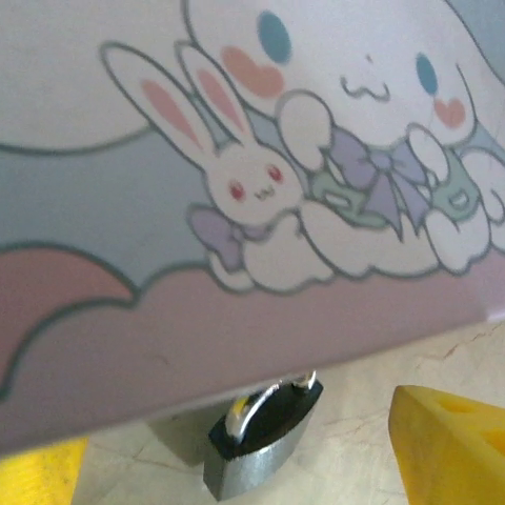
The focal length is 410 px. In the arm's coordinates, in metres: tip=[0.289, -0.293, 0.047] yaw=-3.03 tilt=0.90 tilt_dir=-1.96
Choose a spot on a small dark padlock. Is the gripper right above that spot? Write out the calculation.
Small dark padlock: at (263, 436)
Spot straight below the gripper: (223, 408)
Gap right in the picture: about 0.012 m
Gap up in the picture: about -0.006 m
Picture right, in the arm's axes = (cos(yaw), sin(yaw)) = (cos(-3.03), sin(-3.03)) = (-0.994, -0.111)
Picture up, in the arm's axes = (-sin(yaw), cos(yaw)) = (0.111, -0.994)
Move = gap right * picture right + gap up * picture up = 0.012 * (-0.994, -0.111) + (-0.006) * (0.111, -0.994) = (-0.013, 0.005) m
Target = tip + move = (0.289, -0.293) + (-0.013, 0.005) = (0.276, -0.288) m
Length of the move = sqrt((-0.013)^2 + 0.005^2) = 0.014 m
Lined up (within 0.02 m)? 0.014 < 0.02, so yes
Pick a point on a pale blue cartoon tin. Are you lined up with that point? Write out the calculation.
Pale blue cartoon tin: at (220, 159)
Spot straight below the gripper: (223, 408)
Gap right in the picture: about -0.032 m
Gap up in the picture: about 0.030 m
Picture right, in the arm's axes = (cos(yaw), sin(yaw)) = (cos(-3.03), sin(-3.03)) = (-0.994, -0.111)
Picture up, in the arm's axes = (-sin(yaw), cos(yaw)) = (0.111, -0.994)
Move = gap right * picture right + gap up * picture up = -0.032 * (-0.994, -0.111) + 0.030 * (0.111, -0.994) = (0.035, -0.026) m
Target = tip + move = (0.289, -0.293) + (0.035, -0.026) = (0.324, -0.319) m
Length of the move = sqrt(0.035^2 + (-0.026)^2) = 0.044 m
Lined up (within 0.02 m)? 0.044 >= 0.02, so no
